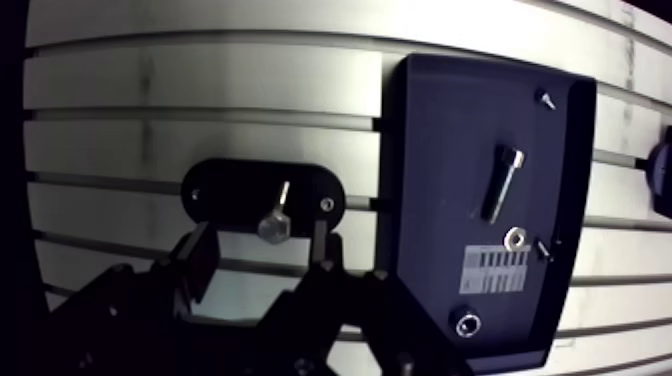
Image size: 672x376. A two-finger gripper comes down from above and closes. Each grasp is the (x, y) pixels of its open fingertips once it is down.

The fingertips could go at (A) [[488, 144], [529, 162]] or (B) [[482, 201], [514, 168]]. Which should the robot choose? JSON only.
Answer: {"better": "A", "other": "too_narrow"}

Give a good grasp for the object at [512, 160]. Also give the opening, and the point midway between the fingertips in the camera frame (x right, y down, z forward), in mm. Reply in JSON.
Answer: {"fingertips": [[478, 178], [517, 191]], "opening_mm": 30, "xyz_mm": [105, -8, 226]}

